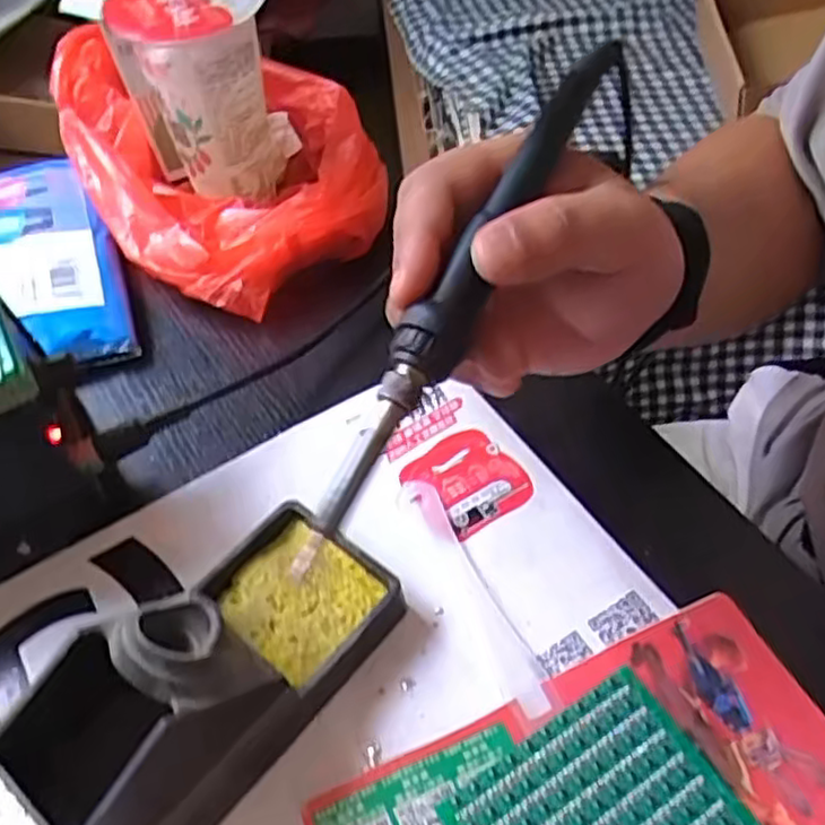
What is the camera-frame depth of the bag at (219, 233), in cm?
52.5
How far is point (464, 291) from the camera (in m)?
0.231
